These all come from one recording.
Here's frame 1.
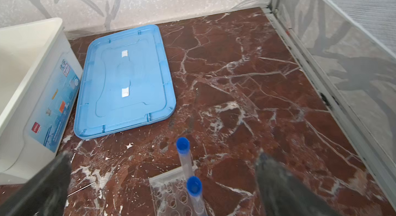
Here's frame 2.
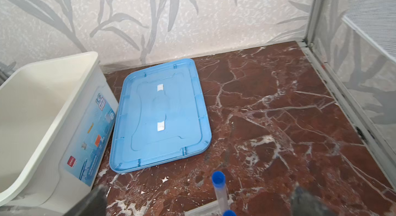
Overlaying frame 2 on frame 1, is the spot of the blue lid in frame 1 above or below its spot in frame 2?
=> above
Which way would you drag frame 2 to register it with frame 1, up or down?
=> up
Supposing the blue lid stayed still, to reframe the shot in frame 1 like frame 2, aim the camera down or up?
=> up
